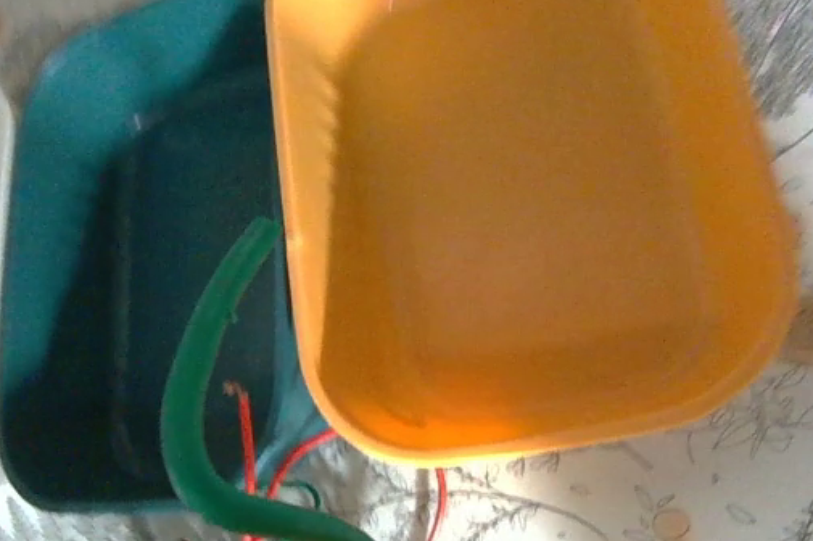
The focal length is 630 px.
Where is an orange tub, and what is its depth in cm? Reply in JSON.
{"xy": [541, 240], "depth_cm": 27.2}
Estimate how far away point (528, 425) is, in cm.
26.1
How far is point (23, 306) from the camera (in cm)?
31.9
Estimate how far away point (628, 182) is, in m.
0.26
